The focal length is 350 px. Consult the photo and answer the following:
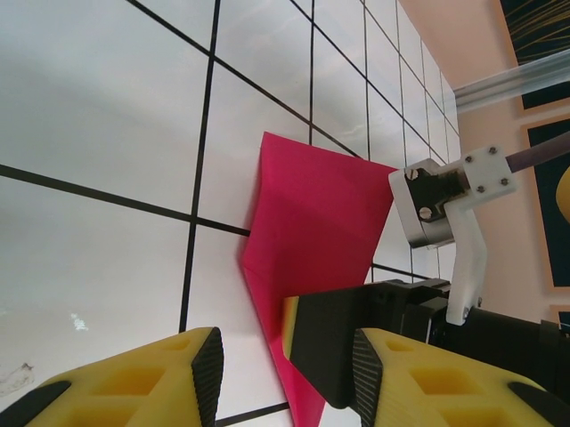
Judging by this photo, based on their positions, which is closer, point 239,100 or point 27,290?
point 27,290

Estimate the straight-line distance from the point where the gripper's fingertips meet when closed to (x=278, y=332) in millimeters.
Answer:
121

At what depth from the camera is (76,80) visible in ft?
0.477

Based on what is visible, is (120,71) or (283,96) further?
(283,96)

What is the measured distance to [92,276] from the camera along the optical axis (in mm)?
140

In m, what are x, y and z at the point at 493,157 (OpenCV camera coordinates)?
(0.086, -0.023, 0.142)

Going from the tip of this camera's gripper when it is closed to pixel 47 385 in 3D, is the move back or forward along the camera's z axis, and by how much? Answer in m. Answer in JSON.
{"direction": "back", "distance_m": 0.031}

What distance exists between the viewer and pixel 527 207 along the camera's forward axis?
650 millimetres

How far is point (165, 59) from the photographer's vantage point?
18.1cm

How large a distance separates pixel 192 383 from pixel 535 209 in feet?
2.463

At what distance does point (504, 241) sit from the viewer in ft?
2.156

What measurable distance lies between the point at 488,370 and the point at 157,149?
0.516ft

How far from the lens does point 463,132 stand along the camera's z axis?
763 mm

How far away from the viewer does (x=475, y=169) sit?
14.6 centimetres

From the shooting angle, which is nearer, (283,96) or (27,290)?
(27,290)

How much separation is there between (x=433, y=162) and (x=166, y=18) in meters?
0.156

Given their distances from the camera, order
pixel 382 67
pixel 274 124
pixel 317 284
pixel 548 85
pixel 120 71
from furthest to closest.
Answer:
pixel 548 85, pixel 382 67, pixel 274 124, pixel 317 284, pixel 120 71

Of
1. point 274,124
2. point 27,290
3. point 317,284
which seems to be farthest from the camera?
point 274,124

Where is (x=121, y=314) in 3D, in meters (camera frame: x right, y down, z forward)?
(-0.068, 0.041, 0.146)

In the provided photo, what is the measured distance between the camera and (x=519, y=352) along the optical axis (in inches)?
5.37

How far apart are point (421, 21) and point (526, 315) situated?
534 millimetres

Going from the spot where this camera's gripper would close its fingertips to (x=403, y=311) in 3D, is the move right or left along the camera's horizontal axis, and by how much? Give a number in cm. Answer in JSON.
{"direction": "right", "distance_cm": 5.1}

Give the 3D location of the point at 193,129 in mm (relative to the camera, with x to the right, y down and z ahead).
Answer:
(-48, -46, 190)

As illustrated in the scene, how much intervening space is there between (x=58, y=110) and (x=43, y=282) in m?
0.067

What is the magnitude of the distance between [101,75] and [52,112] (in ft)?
0.097

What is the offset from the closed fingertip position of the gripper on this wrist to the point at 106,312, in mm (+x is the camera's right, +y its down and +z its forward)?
(-73, 5, 48)

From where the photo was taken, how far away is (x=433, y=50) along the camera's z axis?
631mm
